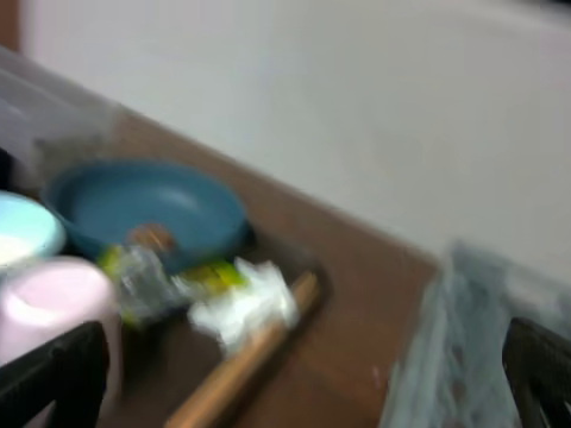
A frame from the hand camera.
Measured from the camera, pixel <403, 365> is 32.0 cm away.
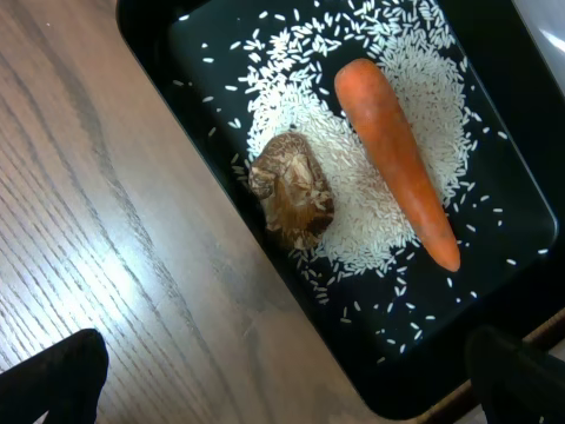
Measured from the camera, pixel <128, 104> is 22.1 cm away.
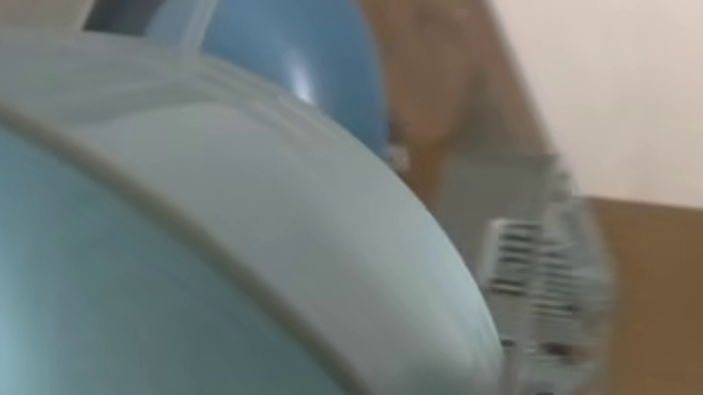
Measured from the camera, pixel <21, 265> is 13.3 cm away.
